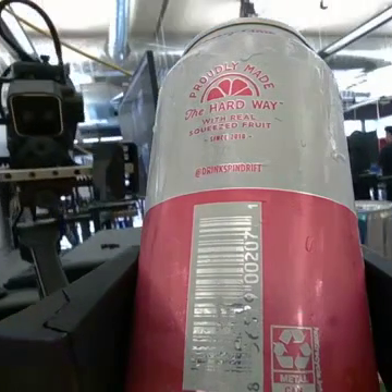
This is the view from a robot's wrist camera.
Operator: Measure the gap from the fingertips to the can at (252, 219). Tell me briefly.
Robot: The gap between the jaw tips and the can at (252, 219) is about 31mm.
